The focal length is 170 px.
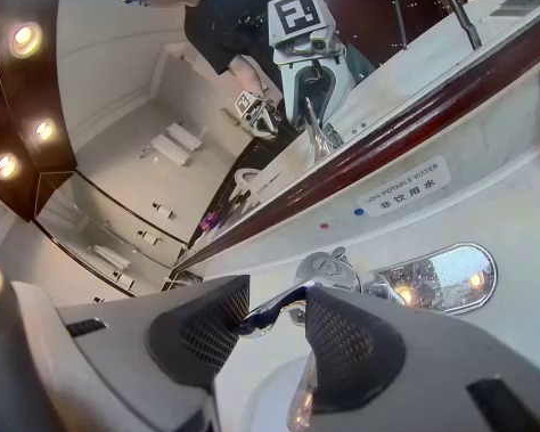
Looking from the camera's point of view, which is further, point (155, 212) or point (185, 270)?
point (155, 212)

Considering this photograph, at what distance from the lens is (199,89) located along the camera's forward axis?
1.328 meters

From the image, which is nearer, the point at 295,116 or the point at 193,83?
the point at 295,116

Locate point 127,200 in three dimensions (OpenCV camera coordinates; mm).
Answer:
(-1081, -91, 1096)

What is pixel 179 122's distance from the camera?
152.4 centimetres

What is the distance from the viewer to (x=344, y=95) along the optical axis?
0.195 meters

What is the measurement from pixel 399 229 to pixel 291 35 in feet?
1.024

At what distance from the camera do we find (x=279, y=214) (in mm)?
223

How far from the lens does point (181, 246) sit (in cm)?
127.8

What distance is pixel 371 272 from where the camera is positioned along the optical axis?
0.187 m

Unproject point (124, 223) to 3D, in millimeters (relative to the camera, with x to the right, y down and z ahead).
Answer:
(-1066, 86, 1070)

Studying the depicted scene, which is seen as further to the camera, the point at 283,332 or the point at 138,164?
the point at 138,164

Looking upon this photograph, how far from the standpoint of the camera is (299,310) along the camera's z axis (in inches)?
9.85

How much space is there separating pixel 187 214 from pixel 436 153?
152.4 centimetres

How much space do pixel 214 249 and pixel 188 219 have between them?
1.129 meters

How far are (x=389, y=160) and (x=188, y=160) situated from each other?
1.696m

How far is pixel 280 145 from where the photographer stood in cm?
171.0
